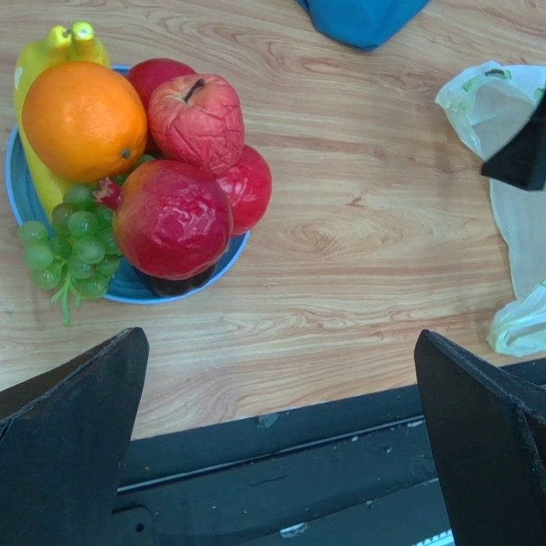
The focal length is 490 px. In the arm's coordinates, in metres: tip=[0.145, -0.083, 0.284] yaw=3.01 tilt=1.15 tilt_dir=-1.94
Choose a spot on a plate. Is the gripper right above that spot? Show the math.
Plate: at (14, 183)
Spot straight below the gripper: (115, 367)
Gap right in the picture ≈ -0.087 m
Gap up in the picture ≈ 0.128 m
Picture right, in the arm's axes = (cos(yaw), sin(yaw)) = (cos(3.01), sin(3.01)) = (-0.991, 0.131)
Picture up, in the arm's axes = (-sin(yaw), cos(yaw)) = (-0.131, -0.991)
Move = gap right × picture right + gap up × picture up = -0.087 × (-0.991, 0.131) + 0.128 × (-0.131, -0.991) = (0.069, -0.138) m
Target = tip + move = (0.145, -0.083) + (0.069, -0.138) = (0.214, -0.221) m
Length of the move = √(0.069² + (-0.138)²) = 0.154 m
Lined up (within 0.02 m)? 0.154 ≥ 0.02, so no
